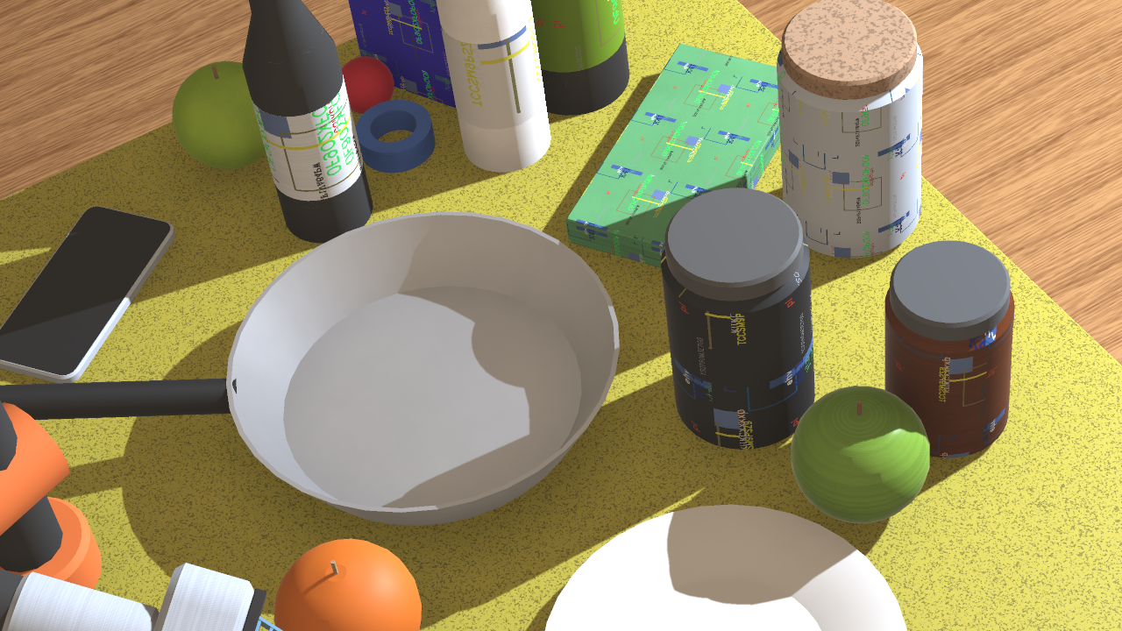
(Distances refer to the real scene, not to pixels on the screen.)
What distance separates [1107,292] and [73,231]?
108.6cm

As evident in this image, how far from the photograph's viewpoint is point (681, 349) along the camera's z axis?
1.345 metres

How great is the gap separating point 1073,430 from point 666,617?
0.889ft

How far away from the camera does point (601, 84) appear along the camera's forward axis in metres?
1.590

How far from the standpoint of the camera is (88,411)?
1.400 metres

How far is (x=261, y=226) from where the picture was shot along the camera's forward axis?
1.563 m

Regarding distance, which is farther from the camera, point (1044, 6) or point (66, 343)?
point (1044, 6)

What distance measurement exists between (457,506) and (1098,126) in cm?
125.5

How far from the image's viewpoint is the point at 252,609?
1.153 meters

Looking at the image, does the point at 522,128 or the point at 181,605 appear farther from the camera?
the point at 522,128

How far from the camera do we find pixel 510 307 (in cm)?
148.5

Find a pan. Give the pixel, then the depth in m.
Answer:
[401, 368], 1.460 m

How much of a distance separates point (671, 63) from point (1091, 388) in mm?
381

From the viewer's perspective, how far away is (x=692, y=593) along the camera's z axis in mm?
1322

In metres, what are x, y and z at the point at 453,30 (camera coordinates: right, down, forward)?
(-0.069, -0.182, 1.489)

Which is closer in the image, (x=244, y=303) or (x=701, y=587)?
(x=701, y=587)

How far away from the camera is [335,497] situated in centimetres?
139.6

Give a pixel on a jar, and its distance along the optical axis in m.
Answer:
(951, 343), 1.296 m

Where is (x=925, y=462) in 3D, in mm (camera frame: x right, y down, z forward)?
(206, 83, 1316)
